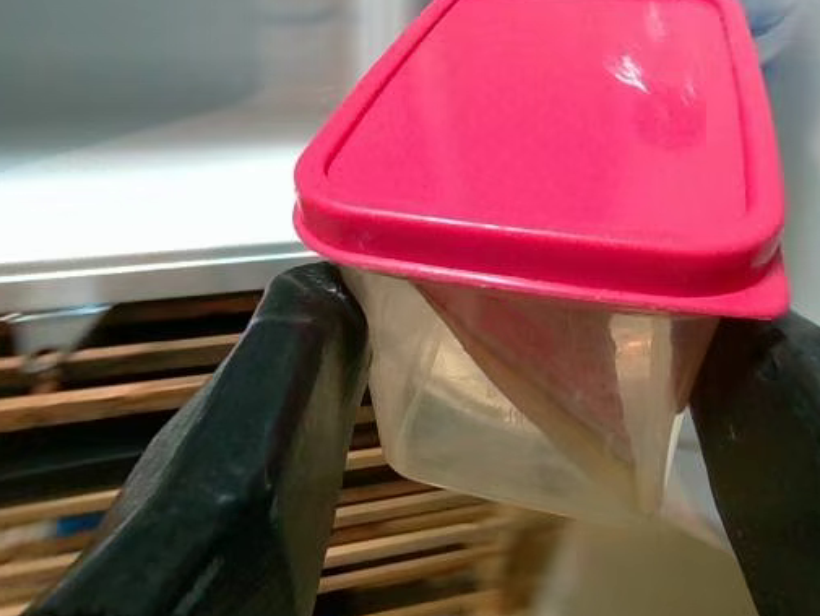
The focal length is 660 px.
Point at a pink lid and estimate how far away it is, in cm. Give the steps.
Position in the image: (564, 140)
Endpoints: (328, 121), (776, 155)
Span in the image = √((776 - 328)² + (155 - 121)²) = 449 px
Actual span ≈ 6.0 cm
Depth = focal length × actual span / span in the image = 660 × 6.0 / 449 = 8.8 cm
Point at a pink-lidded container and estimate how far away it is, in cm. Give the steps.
Position in the image: (543, 192)
Endpoints: (317, 251), (778, 251)
Span in the image = 778 - 317 = 461 px
Actual span ≈ 5.3 cm
Depth = focal length × actual span / span in the image = 660 × 5.3 / 461 = 7.6 cm
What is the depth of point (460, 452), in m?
0.115
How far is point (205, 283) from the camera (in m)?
0.345
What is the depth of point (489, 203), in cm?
7.8
